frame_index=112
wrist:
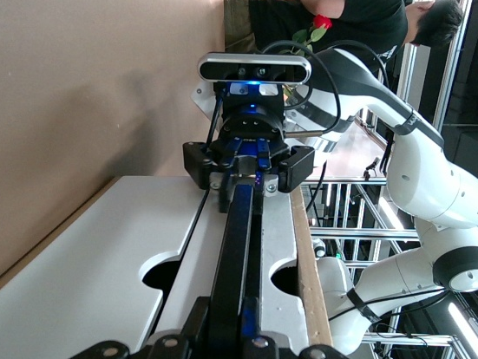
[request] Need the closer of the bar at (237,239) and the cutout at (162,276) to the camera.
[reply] the bar
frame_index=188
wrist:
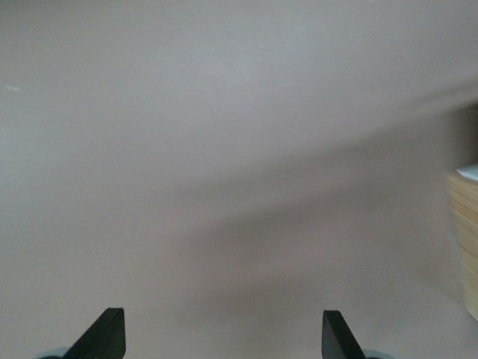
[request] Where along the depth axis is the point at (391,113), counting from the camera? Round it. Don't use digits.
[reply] fifty-two centimetres
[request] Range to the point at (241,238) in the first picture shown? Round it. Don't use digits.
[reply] nineteen centimetres
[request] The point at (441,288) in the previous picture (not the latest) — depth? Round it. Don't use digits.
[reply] sixty-five centimetres
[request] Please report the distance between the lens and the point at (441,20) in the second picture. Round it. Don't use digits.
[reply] forty-eight centimetres
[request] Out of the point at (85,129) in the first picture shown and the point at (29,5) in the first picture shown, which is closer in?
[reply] the point at (29,5) in the first picture shown
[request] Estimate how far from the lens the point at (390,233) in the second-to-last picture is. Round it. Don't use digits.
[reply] one hundred fifty-four centimetres
